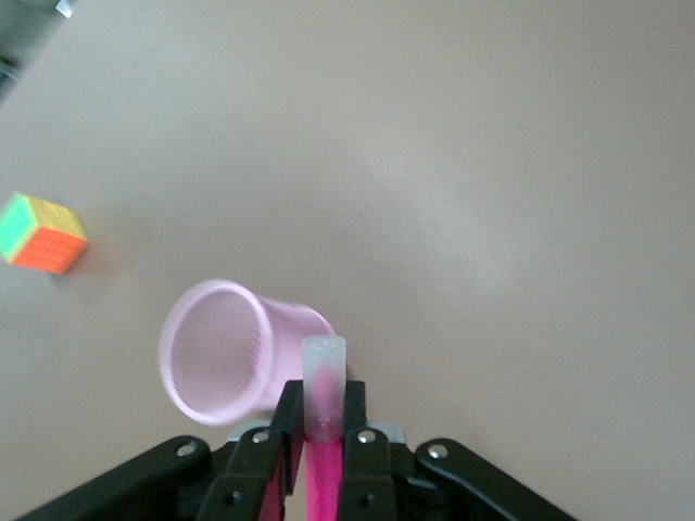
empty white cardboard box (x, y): no empty white cardboard box visible
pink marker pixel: (321, 390)
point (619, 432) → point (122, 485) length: 0.268 meters
